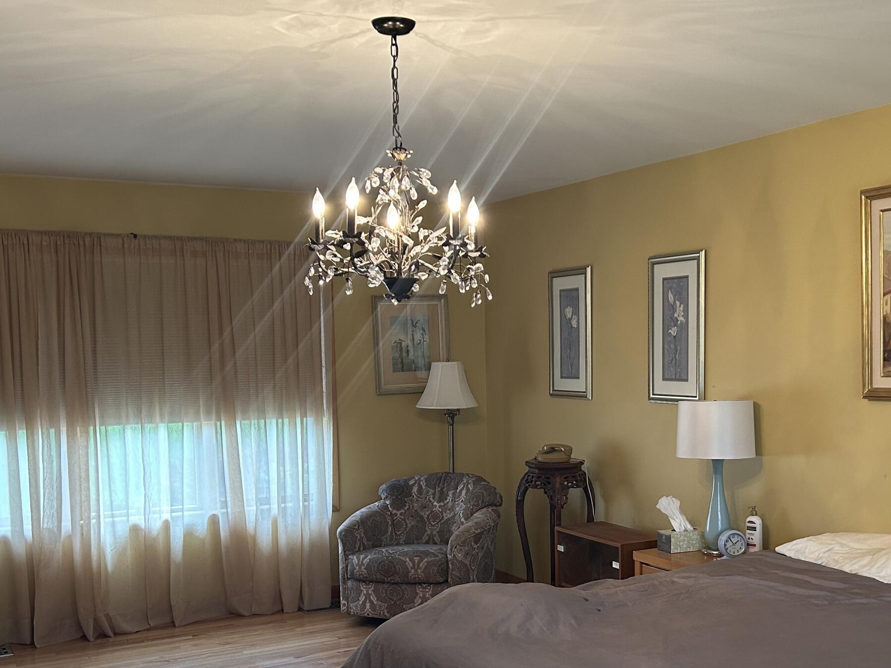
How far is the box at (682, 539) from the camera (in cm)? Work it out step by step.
Opposite edges: (656, 542), (702, 539)
Actual span ≈ 21.4 cm
Span in pixels = √((702 − 656)² + (542 − 539)²) = 46 px
Focal length ≈ 1120 px
Depth = focal length × actual span / span in pixels = 1120 × 21.4 / 46 = 521.0 cm
